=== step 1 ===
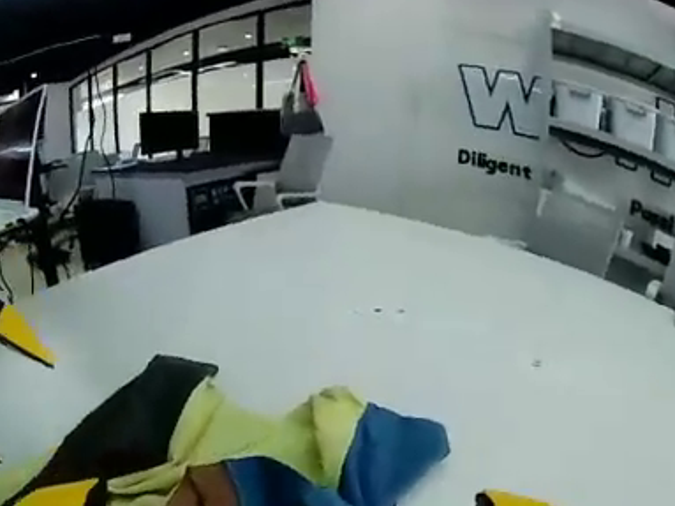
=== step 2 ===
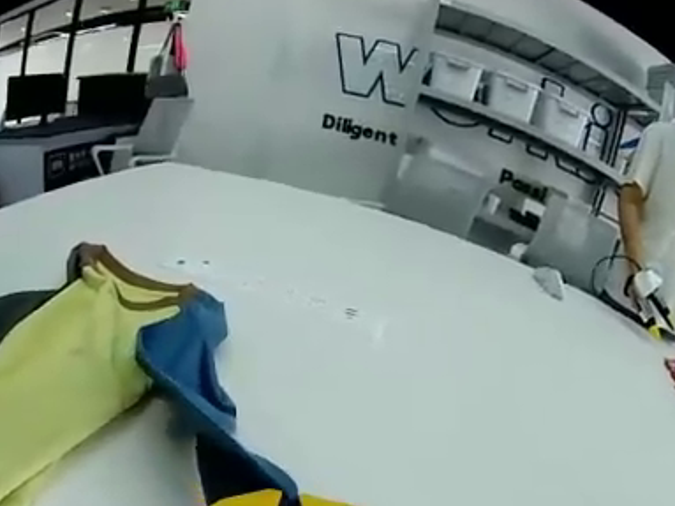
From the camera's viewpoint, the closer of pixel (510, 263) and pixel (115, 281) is pixel (115, 281).
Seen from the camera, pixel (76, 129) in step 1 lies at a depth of 4.89 m.
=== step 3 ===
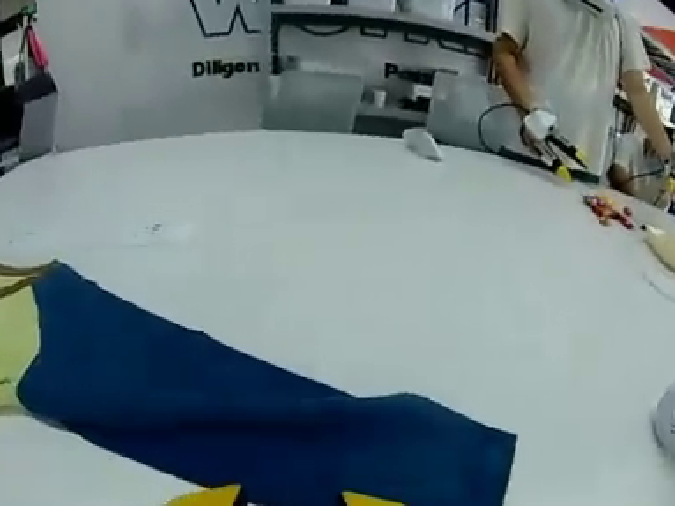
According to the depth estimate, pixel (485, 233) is 0.46 m from the camera.
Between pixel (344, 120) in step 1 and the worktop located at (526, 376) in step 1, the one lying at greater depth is pixel (344, 120) in step 1.
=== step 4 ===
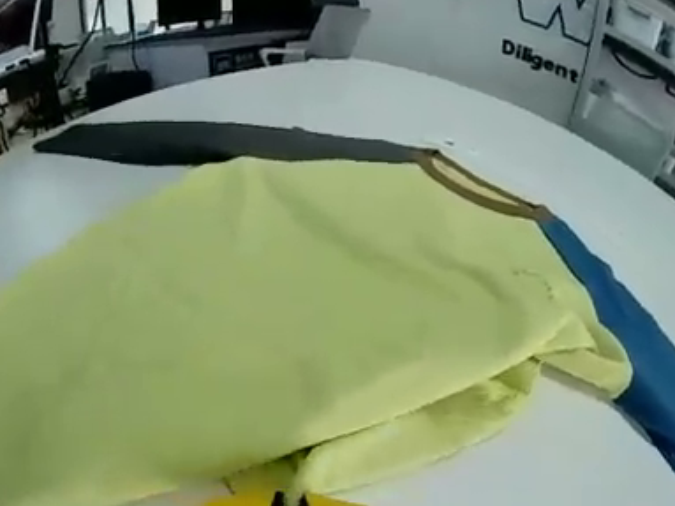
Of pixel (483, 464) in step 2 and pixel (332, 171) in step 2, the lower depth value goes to pixel (483, 464) in step 2.
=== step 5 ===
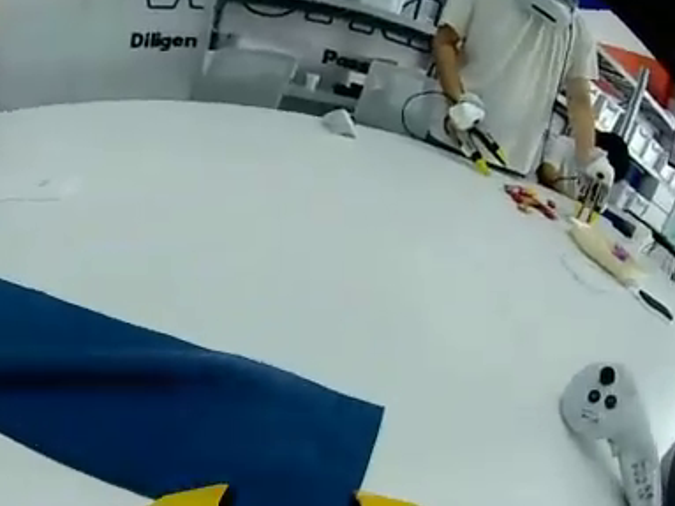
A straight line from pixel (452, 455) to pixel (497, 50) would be 1.08 m long.
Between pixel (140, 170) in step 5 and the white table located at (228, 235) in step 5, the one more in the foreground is the white table located at (228, 235) in step 5.
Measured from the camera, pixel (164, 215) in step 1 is 2.19 m away.
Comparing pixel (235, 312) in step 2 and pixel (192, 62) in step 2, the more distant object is pixel (192, 62) in step 2.
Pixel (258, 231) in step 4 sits 0.22 m from the camera.
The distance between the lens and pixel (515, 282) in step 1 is 0.68 m.
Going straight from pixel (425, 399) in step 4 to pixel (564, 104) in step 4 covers 2.59 m.
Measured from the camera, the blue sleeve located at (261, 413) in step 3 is 0.19 m away.
